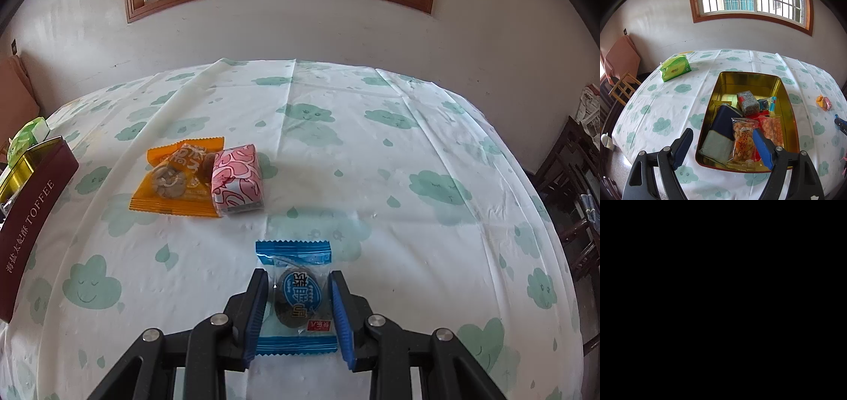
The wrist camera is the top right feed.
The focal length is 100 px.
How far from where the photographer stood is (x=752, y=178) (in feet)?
0.433

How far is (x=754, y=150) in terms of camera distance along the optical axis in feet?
0.474

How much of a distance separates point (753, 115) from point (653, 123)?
0.919 ft

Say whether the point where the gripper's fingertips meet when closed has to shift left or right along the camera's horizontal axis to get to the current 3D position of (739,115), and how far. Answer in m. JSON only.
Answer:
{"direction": "right", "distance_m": 0.035}

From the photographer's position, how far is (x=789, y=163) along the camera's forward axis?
0.183ft

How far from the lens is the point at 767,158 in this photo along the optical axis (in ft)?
0.221

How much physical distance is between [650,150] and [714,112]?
20.3 centimetres

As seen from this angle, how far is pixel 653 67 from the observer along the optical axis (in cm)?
147.3

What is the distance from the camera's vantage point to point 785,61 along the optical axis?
397mm

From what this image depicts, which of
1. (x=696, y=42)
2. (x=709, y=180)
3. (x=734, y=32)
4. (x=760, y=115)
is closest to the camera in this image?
(x=709, y=180)

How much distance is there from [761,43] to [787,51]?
36.5cm

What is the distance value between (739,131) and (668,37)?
63.78 inches

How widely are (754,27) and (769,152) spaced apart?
47.75 inches

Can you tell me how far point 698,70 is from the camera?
368 millimetres

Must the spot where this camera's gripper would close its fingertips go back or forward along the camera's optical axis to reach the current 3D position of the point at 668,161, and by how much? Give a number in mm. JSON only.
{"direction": "back", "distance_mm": 76}

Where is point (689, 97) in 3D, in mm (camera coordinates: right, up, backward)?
(-100, 23, -276)

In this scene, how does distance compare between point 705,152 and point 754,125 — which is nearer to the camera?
point 705,152

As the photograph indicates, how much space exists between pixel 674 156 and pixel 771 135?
0.519 feet

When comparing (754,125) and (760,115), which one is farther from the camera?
(760,115)

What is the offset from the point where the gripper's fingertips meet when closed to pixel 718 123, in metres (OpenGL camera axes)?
(-0.008, 0.000, -0.040)

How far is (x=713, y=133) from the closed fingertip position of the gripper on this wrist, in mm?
36

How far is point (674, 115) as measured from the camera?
0.777 feet

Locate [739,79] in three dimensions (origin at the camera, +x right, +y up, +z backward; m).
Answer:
(0.050, 0.073, -0.269)

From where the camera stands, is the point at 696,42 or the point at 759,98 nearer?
the point at 759,98

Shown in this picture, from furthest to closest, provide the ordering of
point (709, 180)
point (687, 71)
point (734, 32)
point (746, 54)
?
point (734, 32)
point (746, 54)
point (687, 71)
point (709, 180)

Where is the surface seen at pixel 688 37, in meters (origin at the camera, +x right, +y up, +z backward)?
(-0.474, 0.925, -1.007)

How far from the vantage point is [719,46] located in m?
1.068
